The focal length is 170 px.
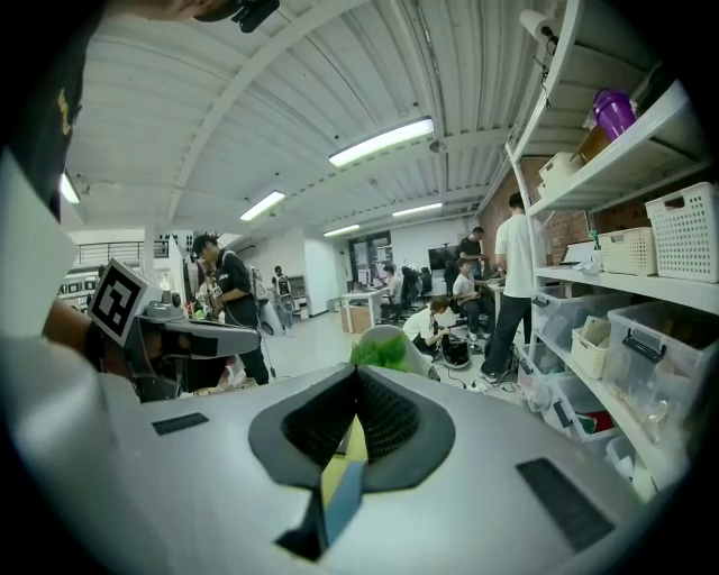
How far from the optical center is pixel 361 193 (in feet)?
11.571

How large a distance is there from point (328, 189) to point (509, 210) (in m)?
3.315

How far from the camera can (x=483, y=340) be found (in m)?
1.926

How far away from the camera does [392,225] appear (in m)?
5.152

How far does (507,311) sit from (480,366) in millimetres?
761

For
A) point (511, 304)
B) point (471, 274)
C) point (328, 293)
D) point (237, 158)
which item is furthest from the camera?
point (328, 293)

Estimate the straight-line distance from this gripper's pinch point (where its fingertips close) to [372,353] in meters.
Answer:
0.278

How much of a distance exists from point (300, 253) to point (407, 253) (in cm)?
324.8

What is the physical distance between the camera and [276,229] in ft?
15.654

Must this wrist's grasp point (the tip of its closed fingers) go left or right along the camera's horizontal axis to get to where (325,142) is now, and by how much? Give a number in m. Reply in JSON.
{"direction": "left", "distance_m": 0.457}

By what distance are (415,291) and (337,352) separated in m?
1.775

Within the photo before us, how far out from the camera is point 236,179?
2.086 meters

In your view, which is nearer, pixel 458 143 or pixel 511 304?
pixel 511 304

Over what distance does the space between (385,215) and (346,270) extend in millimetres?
2186

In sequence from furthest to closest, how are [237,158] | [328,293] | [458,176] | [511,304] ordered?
[328,293] → [458,176] → [237,158] → [511,304]

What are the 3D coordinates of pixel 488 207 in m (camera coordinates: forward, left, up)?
(3.405, -3.171, 1.855)

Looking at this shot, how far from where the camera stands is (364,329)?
10.081ft

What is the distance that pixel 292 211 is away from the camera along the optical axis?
3820mm

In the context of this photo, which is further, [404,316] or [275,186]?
[404,316]

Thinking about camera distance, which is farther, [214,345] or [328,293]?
[328,293]

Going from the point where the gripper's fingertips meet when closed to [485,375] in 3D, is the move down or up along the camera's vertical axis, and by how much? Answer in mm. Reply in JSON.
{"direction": "down", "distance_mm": 874}

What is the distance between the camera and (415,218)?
16.388 feet

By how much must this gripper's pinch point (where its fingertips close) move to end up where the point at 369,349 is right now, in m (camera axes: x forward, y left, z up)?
(0.264, -0.027, -0.103)

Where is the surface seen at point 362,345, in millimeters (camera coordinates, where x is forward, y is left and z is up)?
(396, -4, -156)

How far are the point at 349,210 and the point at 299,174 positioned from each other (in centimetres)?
213.0

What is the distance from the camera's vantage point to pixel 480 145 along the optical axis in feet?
5.959

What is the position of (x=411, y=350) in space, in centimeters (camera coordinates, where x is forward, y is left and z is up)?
(89.6, -29.1, -39.4)
